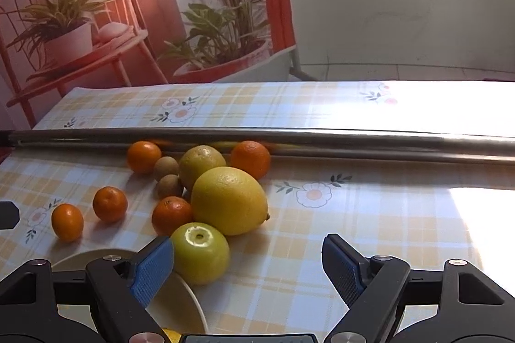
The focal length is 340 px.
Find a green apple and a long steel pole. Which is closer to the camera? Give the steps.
Green apple: at (201, 246), depth ≈ 23.7 cm
Long steel pole: at (382, 145), depth ≈ 29.5 cm
Compare the depths: 23.7 < 29.5
Closer: green apple
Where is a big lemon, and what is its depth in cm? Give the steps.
Position in the image: (229, 201)
Edges: (195, 184), (266, 218)
Apparent size = √((266 - 195)² + (218 - 184)²) = 79 px
True size ≈ 6.2 cm
Depth = focal length × true size / apparent size = 340 × 6.2 / 79 = 26.7 cm
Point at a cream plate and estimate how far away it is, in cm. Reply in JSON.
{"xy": [173, 308], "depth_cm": 23.1}
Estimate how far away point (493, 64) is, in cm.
113.3
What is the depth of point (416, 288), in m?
0.081
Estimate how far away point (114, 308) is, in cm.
6.8
